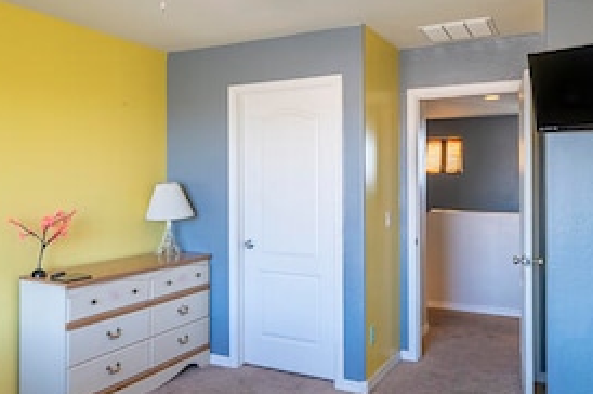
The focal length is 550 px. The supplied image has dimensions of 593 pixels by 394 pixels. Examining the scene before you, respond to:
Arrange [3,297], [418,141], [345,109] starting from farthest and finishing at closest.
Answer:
[418,141]
[345,109]
[3,297]

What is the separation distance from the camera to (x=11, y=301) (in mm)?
3129

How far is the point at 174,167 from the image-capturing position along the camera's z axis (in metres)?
4.41

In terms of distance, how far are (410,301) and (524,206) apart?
147cm

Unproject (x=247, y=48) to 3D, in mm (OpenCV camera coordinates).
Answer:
(-392, -1124, 4110)

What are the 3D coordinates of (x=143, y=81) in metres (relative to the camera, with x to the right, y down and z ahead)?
(-1.21, -0.91, 4.17)

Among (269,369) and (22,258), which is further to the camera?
(269,369)

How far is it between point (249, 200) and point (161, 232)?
2.58 feet

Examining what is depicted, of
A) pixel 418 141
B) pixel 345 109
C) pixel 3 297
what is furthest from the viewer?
pixel 418 141

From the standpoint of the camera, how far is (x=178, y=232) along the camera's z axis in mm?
4420

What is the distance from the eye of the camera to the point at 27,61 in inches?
126

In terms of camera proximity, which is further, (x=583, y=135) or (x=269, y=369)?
(x=269, y=369)

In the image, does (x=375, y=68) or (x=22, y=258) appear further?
(x=375, y=68)

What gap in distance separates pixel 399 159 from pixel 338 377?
1.77 metres

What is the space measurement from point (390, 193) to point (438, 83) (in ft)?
3.08

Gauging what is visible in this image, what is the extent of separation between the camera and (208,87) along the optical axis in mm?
4263

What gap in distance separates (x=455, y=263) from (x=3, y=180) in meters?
4.78

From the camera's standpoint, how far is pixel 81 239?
3602mm

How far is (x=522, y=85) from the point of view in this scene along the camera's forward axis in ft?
12.0

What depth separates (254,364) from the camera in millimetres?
4237

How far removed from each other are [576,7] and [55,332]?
3412 millimetres

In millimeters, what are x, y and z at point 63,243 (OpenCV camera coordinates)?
(-1539, 300, 3468)

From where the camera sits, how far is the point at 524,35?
414 cm
